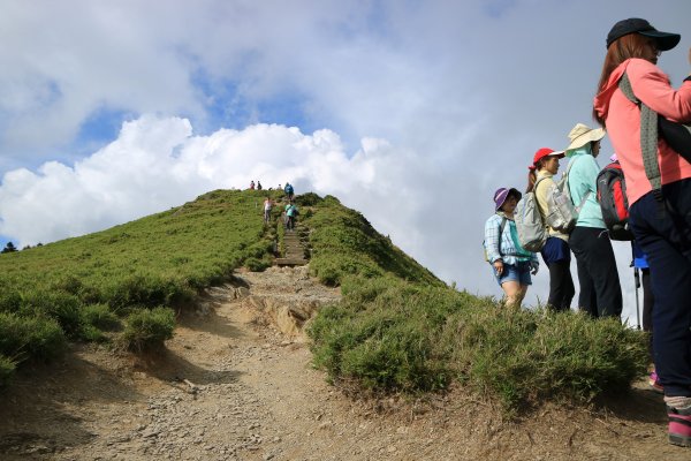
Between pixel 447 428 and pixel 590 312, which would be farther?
pixel 590 312

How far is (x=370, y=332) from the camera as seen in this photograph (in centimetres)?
590

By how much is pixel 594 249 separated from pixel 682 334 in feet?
6.20

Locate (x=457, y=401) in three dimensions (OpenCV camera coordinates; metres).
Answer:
(0.98, 1.49, 4.53)

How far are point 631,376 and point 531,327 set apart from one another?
3.18ft

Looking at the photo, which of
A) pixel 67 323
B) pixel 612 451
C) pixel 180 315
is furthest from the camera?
pixel 180 315

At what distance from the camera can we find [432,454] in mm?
4109

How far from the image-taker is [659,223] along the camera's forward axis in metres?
3.25

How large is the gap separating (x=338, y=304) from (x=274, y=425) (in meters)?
3.24

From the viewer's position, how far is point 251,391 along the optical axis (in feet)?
21.7

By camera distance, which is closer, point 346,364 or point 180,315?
point 346,364

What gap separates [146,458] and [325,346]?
2.09 meters

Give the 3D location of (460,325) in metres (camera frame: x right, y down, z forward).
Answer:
(1.16, 0.96, 5.29)

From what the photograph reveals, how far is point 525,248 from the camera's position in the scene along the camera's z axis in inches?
234

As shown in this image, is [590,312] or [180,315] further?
[180,315]

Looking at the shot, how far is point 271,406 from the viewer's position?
5965 mm

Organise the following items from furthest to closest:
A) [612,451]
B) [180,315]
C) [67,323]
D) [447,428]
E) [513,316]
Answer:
[180,315]
[67,323]
[513,316]
[447,428]
[612,451]

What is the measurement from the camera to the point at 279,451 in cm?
468

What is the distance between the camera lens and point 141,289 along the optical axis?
9.41 meters

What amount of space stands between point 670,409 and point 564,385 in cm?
95

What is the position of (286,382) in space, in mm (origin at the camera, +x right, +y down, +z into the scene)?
(-774, 1977, 6809)

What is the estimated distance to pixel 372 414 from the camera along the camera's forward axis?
4.89m

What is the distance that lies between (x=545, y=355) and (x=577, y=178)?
6.85 feet
